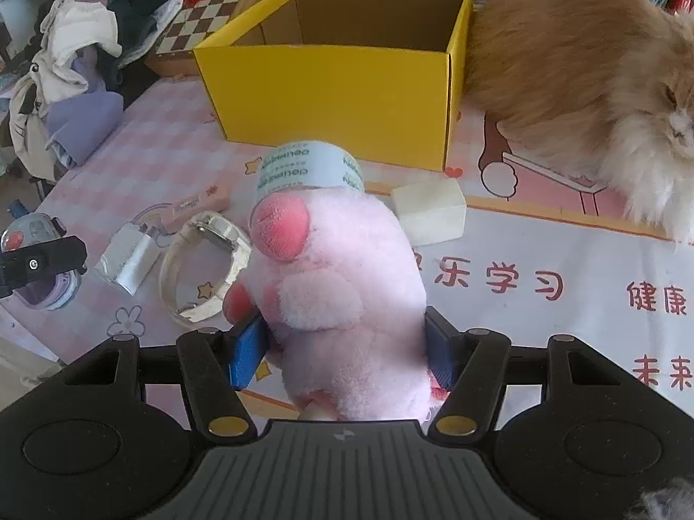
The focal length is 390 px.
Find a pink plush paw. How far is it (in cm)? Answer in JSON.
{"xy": [339, 281], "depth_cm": 11.6}
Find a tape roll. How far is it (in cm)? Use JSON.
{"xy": [308, 172], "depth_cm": 24.4}
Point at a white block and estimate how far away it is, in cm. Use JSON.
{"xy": [430, 211], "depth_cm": 26.6}
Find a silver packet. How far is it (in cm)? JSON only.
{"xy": [129, 257], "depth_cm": 29.1}
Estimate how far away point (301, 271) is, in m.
0.12
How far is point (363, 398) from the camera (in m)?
0.11
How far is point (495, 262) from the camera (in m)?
0.28
